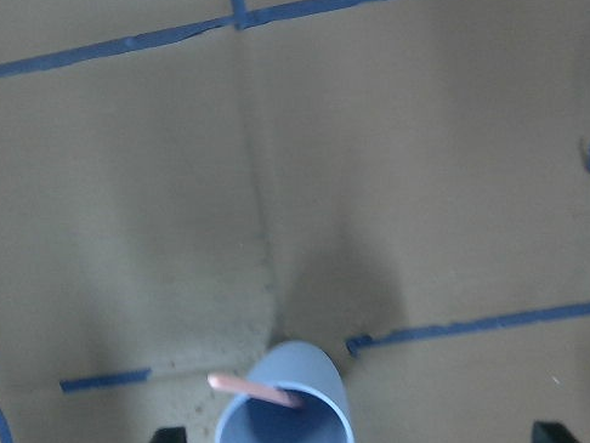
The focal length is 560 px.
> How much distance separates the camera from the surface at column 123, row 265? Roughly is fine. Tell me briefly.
Maybe 0.42 m.
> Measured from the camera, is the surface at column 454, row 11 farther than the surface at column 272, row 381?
yes
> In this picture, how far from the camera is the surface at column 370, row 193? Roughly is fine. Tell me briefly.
0.39 m or so.
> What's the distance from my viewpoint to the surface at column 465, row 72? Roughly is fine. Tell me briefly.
Close to 0.37 m.
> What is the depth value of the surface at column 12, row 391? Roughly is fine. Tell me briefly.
It's roughly 0.44 m from the lens.
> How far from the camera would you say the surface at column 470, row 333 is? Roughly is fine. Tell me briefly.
Approximately 0.40 m.
